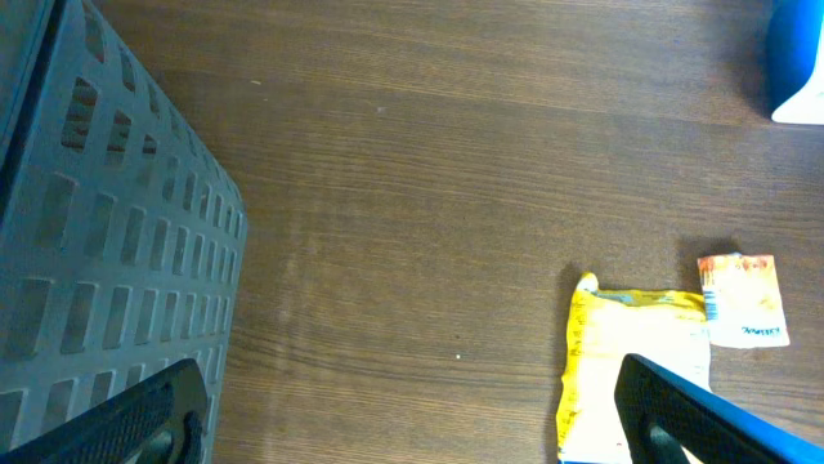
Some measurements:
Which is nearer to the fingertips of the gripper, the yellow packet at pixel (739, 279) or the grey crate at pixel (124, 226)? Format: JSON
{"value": "grey crate"}
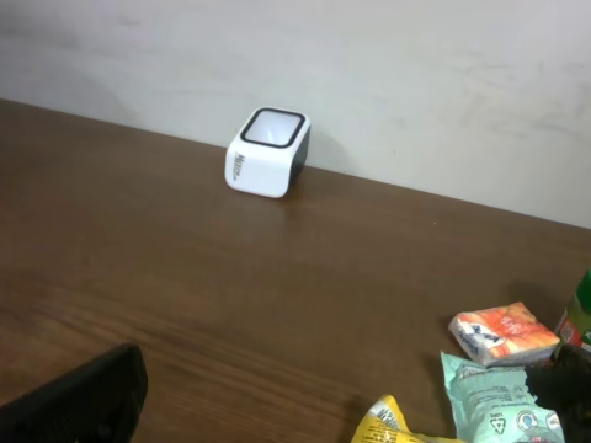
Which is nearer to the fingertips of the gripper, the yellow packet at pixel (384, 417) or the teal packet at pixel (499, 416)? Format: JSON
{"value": "yellow packet"}
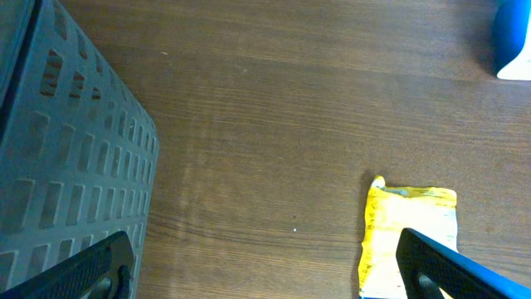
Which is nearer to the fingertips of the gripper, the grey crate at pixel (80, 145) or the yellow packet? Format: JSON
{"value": "grey crate"}
